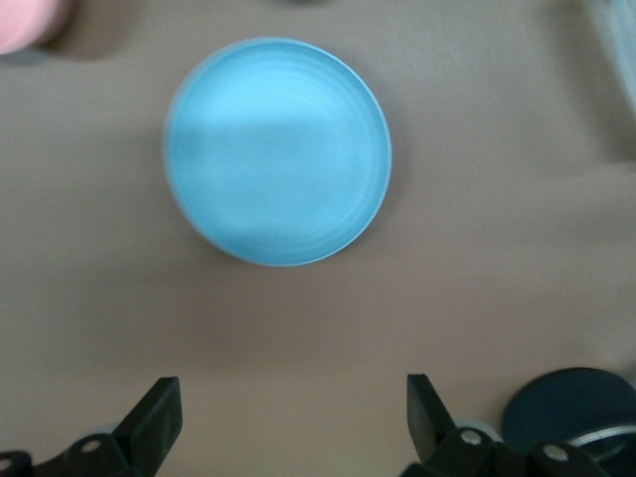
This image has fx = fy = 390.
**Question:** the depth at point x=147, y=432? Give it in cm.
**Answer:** ~12.0 cm

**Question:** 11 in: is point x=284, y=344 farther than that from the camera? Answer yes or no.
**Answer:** Yes

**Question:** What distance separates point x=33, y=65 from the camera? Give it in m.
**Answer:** ~0.340 m

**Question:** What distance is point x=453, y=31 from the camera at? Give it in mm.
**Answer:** ~318 mm

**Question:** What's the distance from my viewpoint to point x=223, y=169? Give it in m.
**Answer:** ~0.364 m

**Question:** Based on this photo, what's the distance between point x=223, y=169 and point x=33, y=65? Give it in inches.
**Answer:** ~7.4 in

